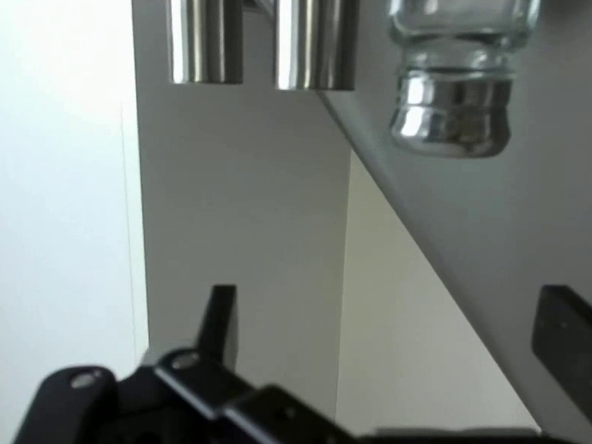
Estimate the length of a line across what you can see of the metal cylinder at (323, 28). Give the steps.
Physical size: about 2.9 cm
Opposite edges: (276, 28), (357, 28)
Size in the image = 357 - 276 = 81 px
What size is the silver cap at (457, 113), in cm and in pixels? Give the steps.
Physical size: about 3.2 cm
Opposite edges: (396, 110), (508, 117)
Size in the image = sqrt((508 - 396)^2 + (117 - 110)^2) = 112 px
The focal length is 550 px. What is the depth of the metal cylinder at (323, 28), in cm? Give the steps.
Distance from the camera = focal length * physical size / size in the image = 550 * 2.9 / 81 = 19.7 cm
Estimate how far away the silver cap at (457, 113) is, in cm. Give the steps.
Distance from the camera = focal length * physical size / size in the image = 550 * 3.2 / 112 = 15.7 cm
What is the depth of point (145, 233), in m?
0.45
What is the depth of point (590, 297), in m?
0.28
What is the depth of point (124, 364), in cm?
50.9
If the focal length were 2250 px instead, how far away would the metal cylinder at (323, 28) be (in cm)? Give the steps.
Distance from the camera = focal length * physical size / size in the image = 2250 * 2.9 / 81 = 80.6 cm
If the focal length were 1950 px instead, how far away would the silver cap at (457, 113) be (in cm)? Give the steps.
Distance from the camera = focal length * physical size / size in the image = 1950 * 3.2 / 112 = 55.7 cm
